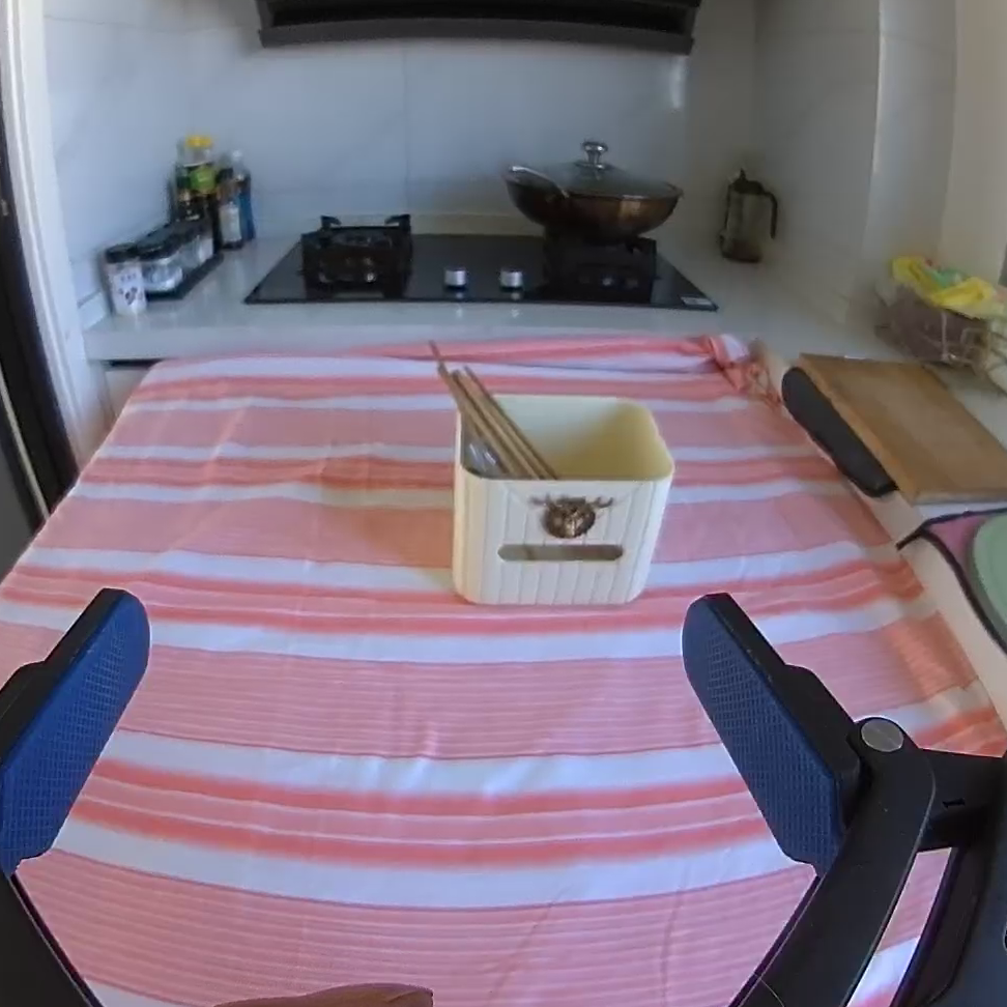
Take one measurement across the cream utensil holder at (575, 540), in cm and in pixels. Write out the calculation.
Real size ≈ 15.6 cm
Edges: (453, 498), (665, 503)
Size in pixels = √((665 - 453)² + (503 - 498)²) = 212 px
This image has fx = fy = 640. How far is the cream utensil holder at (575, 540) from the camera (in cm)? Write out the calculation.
Depth = focal length × real size / size in pixels = 640 × 15.6 / 212 = 47.1 cm
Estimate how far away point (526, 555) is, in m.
0.469
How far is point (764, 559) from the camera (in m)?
0.513
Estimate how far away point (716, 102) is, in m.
1.187
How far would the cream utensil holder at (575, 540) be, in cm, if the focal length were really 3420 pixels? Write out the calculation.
Depth = focal length × real size / size in pixels = 3420 × 15.6 / 212 = 251.7 cm
